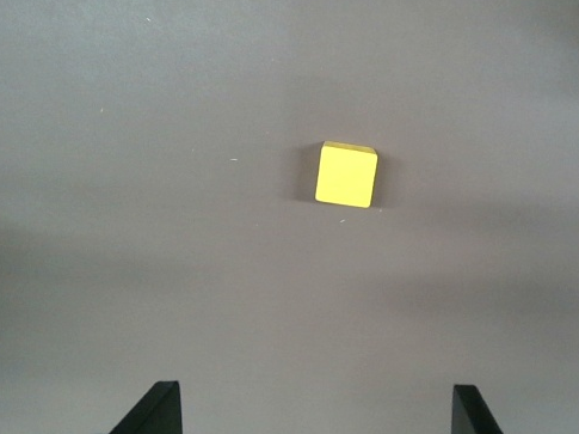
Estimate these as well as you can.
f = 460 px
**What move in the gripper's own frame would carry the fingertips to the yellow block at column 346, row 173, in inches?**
0.4in right, 3.1in up, 10.0in forward

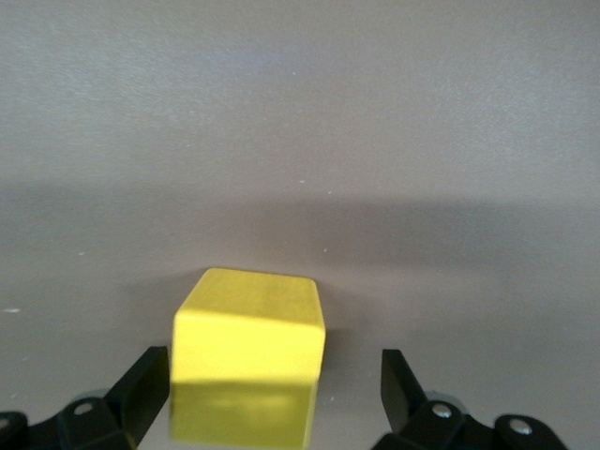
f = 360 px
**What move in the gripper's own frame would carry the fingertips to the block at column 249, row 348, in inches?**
0.3in left, 1.0in up, 1.7in back

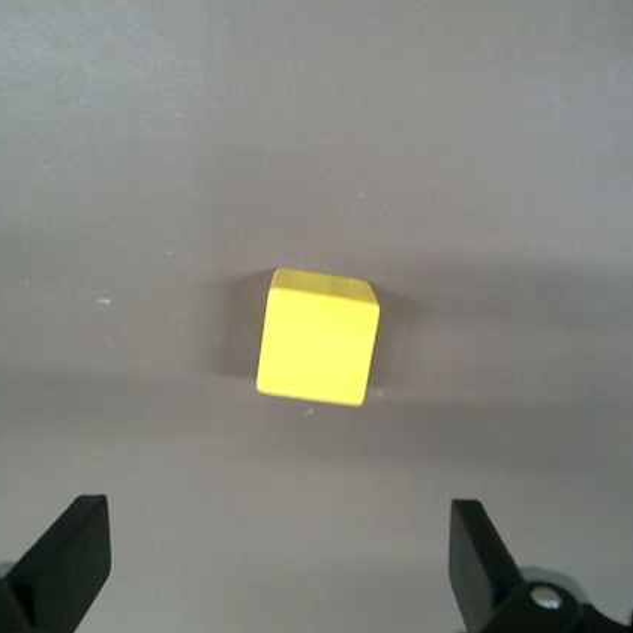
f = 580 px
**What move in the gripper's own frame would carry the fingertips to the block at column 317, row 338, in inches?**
0.4in right, 1.3in up, 3.8in forward

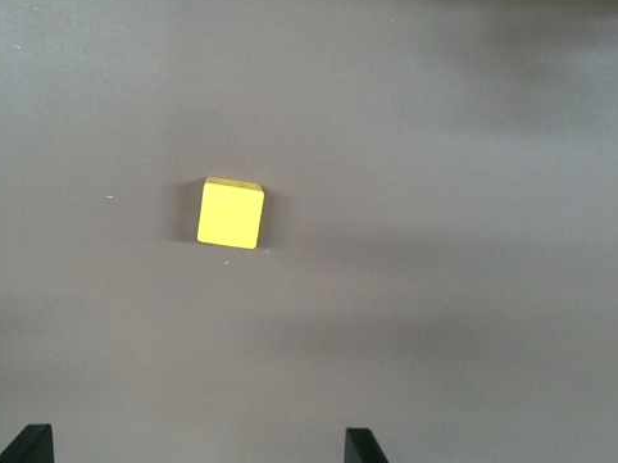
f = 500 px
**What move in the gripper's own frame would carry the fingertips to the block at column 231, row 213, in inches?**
0.4in right, 2.7in up, 9.9in forward

